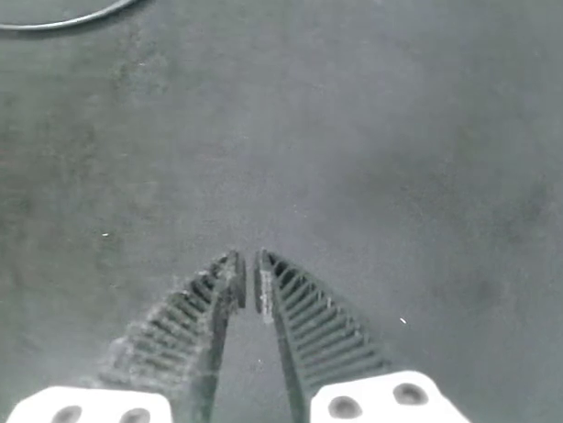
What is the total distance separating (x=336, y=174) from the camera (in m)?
0.206

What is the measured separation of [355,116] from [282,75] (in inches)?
1.60

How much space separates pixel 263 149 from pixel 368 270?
3.18 inches

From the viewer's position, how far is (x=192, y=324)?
0.096m

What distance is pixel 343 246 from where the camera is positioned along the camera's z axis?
210 millimetres

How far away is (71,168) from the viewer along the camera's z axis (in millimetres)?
191

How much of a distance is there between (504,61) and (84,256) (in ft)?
0.747

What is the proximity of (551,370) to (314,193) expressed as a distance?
16.3cm

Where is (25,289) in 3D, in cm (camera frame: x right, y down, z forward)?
(-11.9, 3.6, 19.3)

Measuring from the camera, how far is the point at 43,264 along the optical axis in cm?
19.3

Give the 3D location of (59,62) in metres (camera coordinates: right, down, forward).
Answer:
(-0.100, -0.067, 0.187)

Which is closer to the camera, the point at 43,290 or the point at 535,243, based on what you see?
the point at 43,290

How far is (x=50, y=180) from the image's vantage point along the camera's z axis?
0.625ft

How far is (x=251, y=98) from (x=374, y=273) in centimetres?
10.7

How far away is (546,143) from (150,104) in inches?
7.91

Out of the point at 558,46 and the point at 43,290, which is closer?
the point at 43,290

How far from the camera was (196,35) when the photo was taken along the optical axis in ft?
0.634

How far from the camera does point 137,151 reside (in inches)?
7.65

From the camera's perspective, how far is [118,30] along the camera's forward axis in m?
0.189

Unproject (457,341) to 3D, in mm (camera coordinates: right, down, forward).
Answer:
(92, 68, 221)
